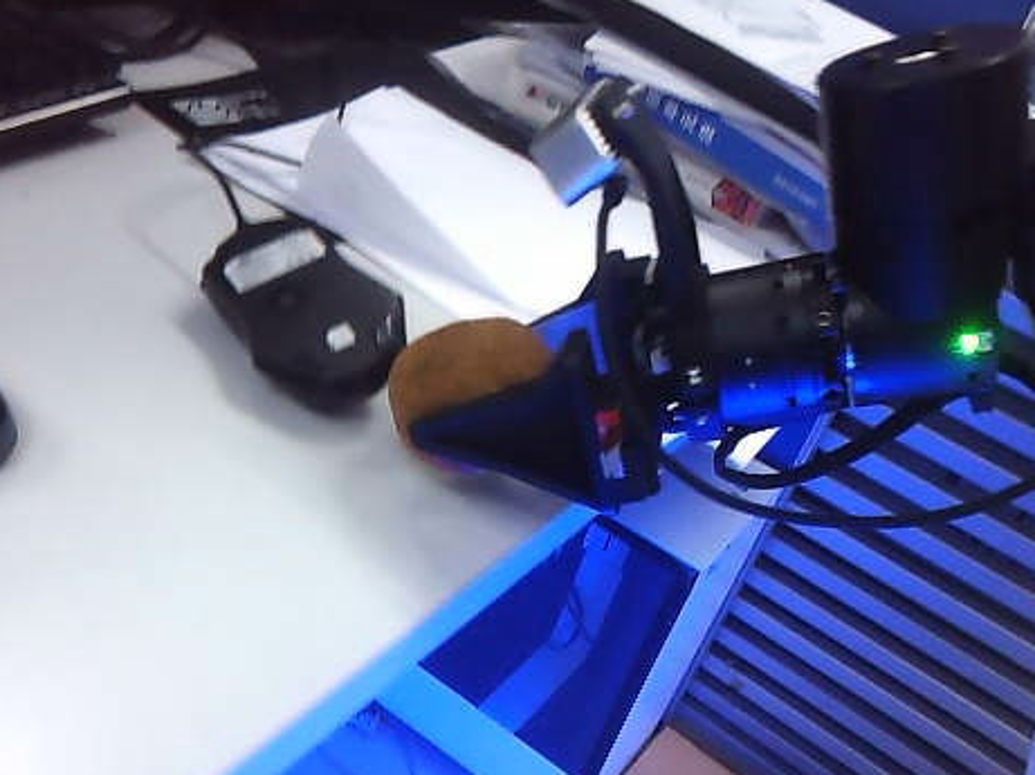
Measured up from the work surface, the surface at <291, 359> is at 26 millimetres.
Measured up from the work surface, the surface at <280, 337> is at 28 millimetres.
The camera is 262 millimetres above the work surface.
